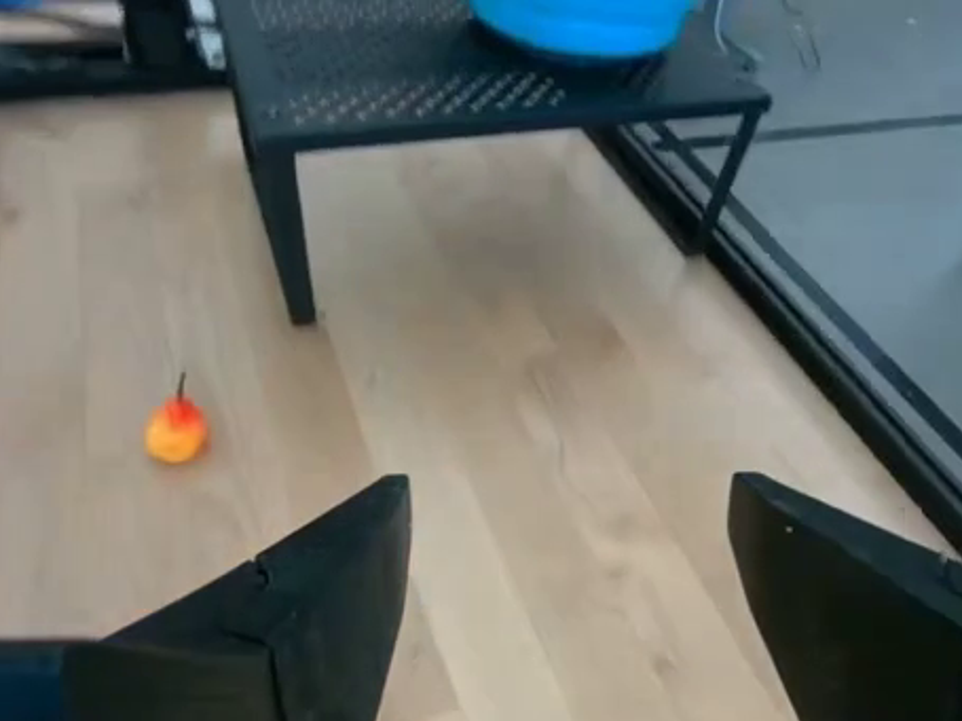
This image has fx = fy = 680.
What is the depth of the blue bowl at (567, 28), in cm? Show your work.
True span ≈ 11.4 cm
Opposite edges: (495, 29), (679, 29)
Span in the image = 679 - 495 = 184 px
Depth = focal length * true span / span in the image = 680 * 11.4 / 184 = 42.1 cm
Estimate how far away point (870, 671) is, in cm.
7.1
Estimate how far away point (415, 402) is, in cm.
40.9
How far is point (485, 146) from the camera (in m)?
0.603
